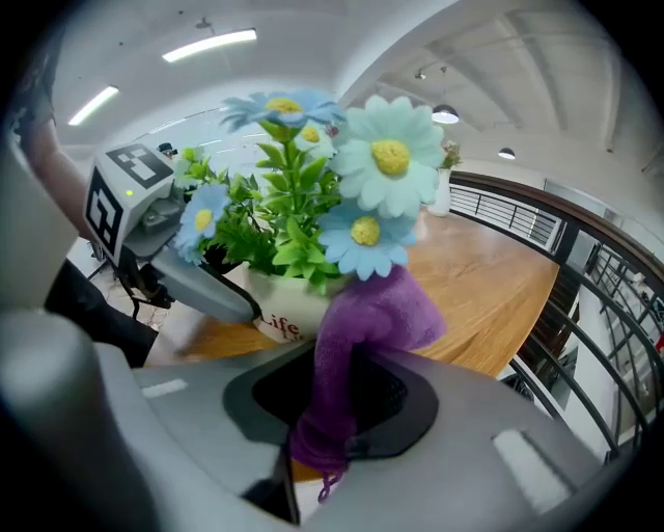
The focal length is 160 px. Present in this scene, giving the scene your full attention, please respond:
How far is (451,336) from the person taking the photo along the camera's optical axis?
0.463 feet

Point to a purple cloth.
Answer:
(357,338)

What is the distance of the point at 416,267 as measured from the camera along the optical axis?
0.263m

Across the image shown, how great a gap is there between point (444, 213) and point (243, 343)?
79.3 cm

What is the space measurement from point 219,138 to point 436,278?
3705 mm

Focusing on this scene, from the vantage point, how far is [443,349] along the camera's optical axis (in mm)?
130

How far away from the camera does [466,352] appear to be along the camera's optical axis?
122 mm

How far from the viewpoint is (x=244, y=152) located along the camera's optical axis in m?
2.278

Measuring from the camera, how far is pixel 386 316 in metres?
0.099

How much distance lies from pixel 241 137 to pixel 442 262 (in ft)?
11.568

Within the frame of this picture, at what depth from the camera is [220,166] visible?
2251 millimetres

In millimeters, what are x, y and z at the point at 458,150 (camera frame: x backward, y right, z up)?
(-434, 479, 443)

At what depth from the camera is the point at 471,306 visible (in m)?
0.175

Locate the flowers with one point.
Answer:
(379,156)

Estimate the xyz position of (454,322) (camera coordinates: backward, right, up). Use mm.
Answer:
(-156, 146, -71)
